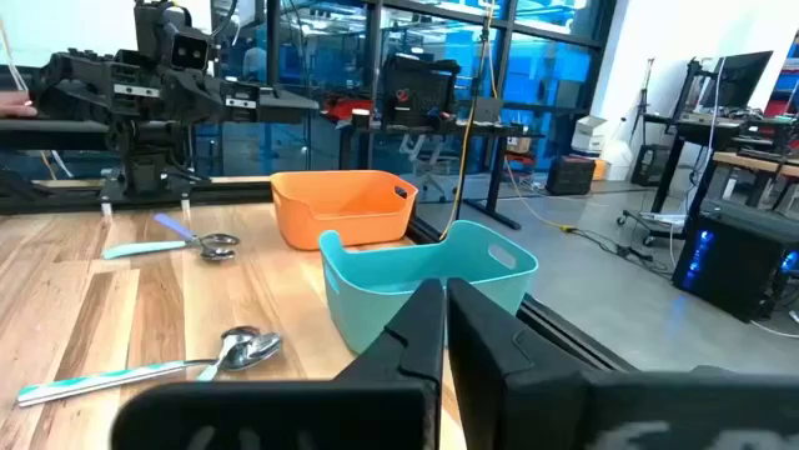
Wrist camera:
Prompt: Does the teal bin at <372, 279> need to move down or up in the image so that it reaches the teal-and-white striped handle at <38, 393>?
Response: down

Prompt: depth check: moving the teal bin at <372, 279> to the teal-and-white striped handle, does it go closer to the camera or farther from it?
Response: closer

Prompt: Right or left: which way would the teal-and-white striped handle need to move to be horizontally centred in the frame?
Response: right

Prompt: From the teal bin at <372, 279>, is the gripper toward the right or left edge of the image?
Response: right

